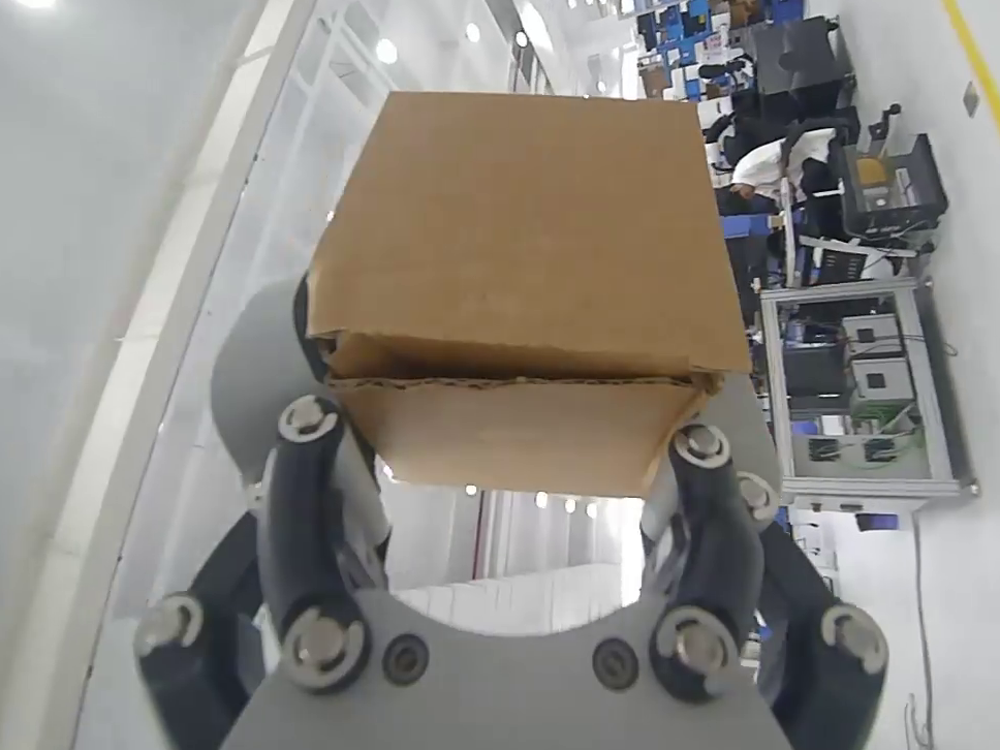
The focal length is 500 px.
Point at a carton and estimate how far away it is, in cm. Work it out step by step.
Position in the image: (526, 282)
Edges: (307, 287), (737, 301)
Span in pixels = √((737 - 307)² + (301 - 287)²) = 430 px
Physical span ≈ 7.8 cm
Depth = focal length × physical span / span in pixels = 500 × 7.8 / 430 = 9.1 cm
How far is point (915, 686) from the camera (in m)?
3.099
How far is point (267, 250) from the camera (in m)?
5.213
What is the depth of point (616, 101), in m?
0.124
